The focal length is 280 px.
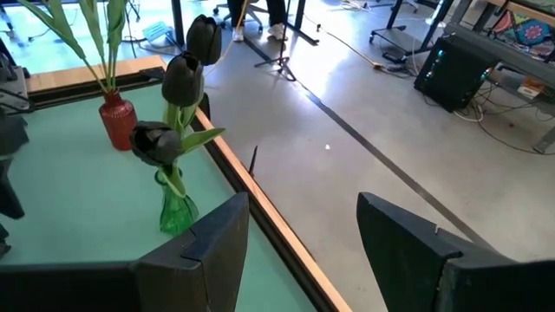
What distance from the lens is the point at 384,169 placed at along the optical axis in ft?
6.164

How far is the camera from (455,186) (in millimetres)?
1854

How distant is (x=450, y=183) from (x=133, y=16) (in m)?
3.238

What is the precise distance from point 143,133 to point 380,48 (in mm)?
3537

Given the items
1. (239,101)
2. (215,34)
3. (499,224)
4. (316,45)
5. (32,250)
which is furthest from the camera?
(316,45)

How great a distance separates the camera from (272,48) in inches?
113.64

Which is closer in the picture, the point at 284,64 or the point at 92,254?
the point at 92,254

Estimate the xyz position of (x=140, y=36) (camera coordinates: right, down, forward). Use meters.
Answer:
(-1.321, -1.105, 2.585)

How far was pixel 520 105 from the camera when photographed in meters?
2.638

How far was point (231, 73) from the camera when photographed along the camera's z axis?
2456 millimetres

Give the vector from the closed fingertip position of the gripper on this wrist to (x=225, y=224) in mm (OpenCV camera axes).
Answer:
(-26, 0, -35)

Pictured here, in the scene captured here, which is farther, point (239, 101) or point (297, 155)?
point (239, 101)

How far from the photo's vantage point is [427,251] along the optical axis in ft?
0.212

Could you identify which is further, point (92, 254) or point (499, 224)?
point (499, 224)

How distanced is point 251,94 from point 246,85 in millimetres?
146

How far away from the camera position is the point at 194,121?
657 mm

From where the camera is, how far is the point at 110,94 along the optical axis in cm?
50.3

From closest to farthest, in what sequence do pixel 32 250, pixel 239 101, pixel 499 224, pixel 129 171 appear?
1. pixel 32 250
2. pixel 129 171
3. pixel 499 224
4. pixel 239 101

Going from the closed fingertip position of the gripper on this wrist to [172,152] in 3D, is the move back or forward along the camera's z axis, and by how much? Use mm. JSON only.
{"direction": "forward", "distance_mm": 99}

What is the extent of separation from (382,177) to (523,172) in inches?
45.42

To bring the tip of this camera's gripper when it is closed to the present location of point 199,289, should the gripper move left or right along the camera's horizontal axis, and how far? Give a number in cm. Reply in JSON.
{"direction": "left", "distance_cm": 2.7}

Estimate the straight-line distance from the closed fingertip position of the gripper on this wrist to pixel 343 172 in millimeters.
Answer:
1743

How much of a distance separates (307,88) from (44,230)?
221.5 centimetres

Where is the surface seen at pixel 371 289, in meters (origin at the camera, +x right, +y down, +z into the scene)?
(0.414, 0.625, 1.312)

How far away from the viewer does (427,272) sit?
0.065m

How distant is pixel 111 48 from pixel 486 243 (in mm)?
1933

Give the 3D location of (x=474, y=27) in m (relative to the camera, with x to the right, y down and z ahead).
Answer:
(1.798, -1.209, 2.614)
